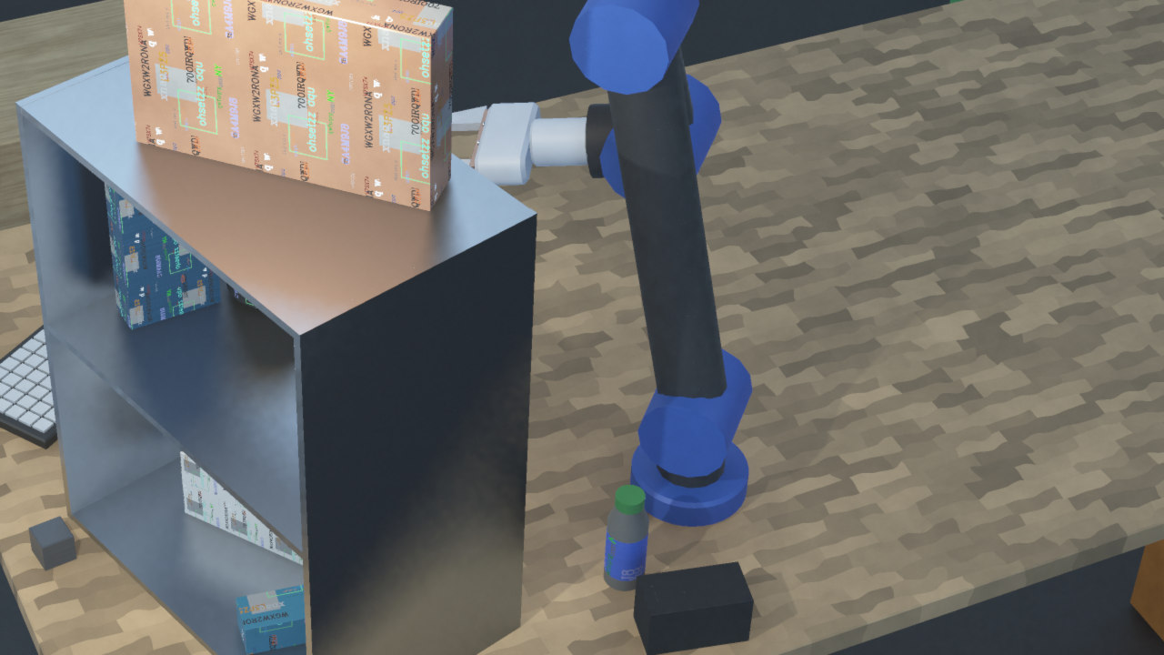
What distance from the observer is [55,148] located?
2.296 metres

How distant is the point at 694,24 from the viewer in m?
4.812

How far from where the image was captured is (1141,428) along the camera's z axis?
2762 mm

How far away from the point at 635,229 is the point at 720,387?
21.5cm

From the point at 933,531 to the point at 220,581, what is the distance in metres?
0.751

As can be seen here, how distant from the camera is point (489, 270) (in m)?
2.148

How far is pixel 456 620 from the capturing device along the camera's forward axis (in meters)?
2.401

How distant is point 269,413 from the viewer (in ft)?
7.622

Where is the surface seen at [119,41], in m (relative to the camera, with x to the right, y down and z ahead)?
(-0.802, -0.496, 4.281)

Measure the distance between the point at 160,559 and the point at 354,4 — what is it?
2.385ft

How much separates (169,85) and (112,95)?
0.417 ft

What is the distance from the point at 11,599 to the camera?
3.569 metres

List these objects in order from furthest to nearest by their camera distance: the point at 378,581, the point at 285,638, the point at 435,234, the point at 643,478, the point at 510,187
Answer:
1. the point at 510,187
2. the point at 643,478
3. the point at 285,638
4. the point at 378,581
5. the point at 435,234

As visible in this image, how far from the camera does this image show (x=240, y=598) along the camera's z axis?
8.011 feet

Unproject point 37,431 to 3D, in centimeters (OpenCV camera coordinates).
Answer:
(-58.6, 11.2, 265.9)

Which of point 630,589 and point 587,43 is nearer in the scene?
point 587,43

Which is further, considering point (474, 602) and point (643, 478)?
point (643, 478)
